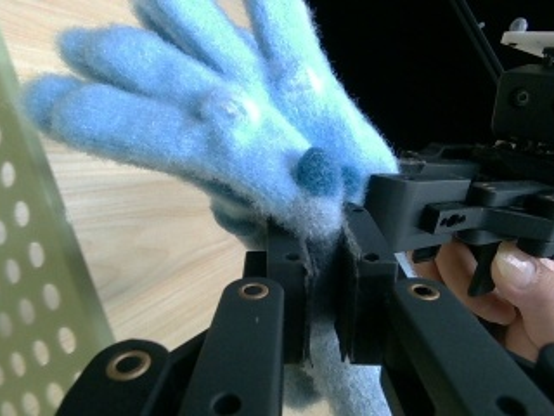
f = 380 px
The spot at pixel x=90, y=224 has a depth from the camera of 22.6cm.
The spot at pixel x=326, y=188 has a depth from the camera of 9.0cm.
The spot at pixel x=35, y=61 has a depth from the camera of 24.5cm.
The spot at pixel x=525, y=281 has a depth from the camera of 14.6cm.
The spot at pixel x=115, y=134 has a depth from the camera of 7.8cm.
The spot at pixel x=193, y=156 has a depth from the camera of 8.2cm.
